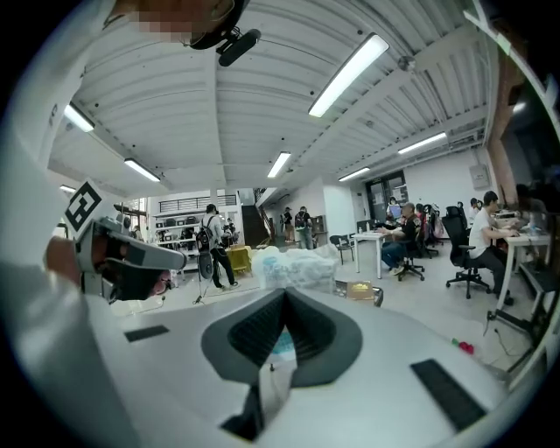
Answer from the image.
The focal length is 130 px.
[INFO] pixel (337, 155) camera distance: 3.39 meters
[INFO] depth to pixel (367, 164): 3.53 meters
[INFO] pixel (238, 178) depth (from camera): 4.46 meters
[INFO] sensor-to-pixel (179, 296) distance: 1.93 meters
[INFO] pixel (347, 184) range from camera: 5.12 meters
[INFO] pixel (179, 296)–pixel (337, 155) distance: 5.04 meters
